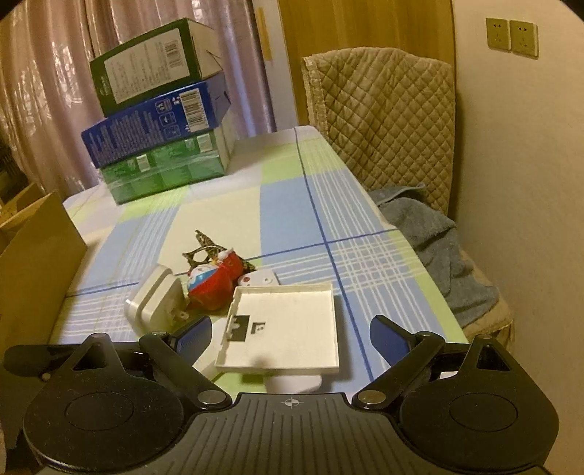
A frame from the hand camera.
**At the same range, which of the shallow white square tray at 288,334 or the quilted cover at 382,106 would return fewer points to a depth camera? Answer in JSON.**
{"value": "the shallow white square tray"}

**Which would hide a larger part of the camera image when carried close to the lens, the quilted cover at 382,106 or the shallow white square tray at 288,334? Answer in JSON.**
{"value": "the quilted cover"}

**Would nudging the camera leftward bring the grey cloth at 429,231 closer to the middle of the view? Answer in JSON.**
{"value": "no"}

